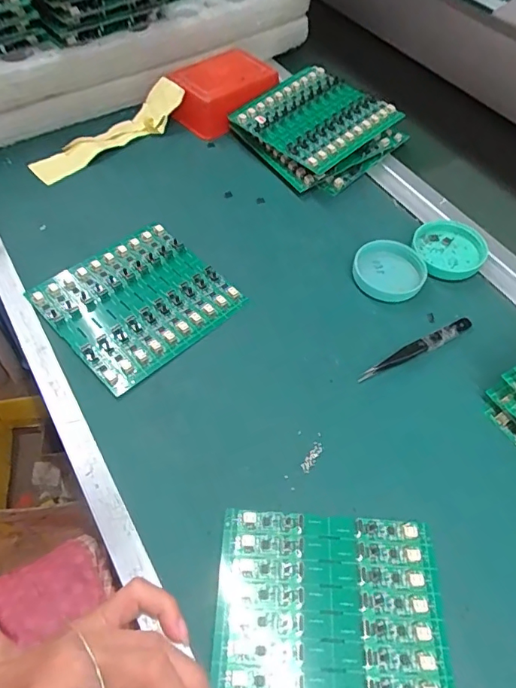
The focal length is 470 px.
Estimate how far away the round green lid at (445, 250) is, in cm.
45.0
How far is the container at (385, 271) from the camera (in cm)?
42.8
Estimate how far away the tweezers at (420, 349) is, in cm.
38.6
